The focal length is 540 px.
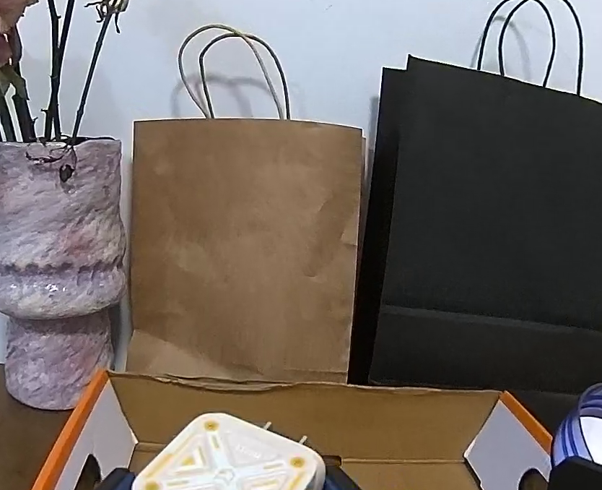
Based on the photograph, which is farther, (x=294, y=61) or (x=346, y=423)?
(x=294, y=61)

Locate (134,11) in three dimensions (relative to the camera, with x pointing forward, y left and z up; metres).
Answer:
(0.491, 0.156, 0.242)

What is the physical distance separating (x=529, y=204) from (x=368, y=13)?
0.238 m

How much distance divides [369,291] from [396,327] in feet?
0.155

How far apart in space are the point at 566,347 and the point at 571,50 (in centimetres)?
31.8

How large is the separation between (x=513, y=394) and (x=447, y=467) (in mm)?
93

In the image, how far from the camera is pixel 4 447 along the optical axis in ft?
1.215

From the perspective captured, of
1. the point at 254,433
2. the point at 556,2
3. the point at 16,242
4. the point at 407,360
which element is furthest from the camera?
the point at 556,2

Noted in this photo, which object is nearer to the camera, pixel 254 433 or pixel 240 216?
pixel 254 433

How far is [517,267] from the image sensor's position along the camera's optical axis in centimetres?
43.6

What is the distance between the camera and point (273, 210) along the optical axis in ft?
1.537

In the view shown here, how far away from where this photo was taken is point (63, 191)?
0.401m

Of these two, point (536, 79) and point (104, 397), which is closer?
point (104, 397)

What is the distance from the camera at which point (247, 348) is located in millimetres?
473

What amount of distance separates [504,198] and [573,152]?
8.0cm

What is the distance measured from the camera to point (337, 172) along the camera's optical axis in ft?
1.551

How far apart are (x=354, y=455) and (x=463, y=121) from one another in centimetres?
28.8

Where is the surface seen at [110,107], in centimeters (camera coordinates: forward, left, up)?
(50.8, 18.5, 14.4)

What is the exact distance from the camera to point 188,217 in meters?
0.476

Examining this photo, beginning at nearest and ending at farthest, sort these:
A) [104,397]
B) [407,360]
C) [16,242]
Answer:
1. [104,397]
2. [16,242]
3. [407,360]

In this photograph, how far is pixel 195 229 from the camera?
1.560 ft

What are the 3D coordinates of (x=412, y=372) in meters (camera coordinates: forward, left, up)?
(0.444, -0.096, -0.105)

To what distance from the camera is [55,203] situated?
399mm
